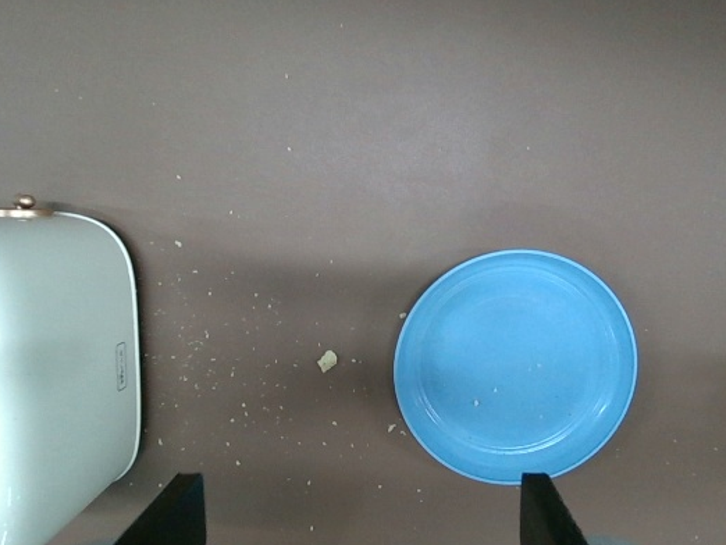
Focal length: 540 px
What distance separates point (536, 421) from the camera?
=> 449mm.
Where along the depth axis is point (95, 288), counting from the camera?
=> 397mm.
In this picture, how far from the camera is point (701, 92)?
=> 415mm.
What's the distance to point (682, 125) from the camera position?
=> 419mm.
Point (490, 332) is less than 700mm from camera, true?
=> Yep.
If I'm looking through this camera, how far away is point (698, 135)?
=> 420mm.
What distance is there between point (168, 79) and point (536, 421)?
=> 413mm.
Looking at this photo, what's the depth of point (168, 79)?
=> 440mm.
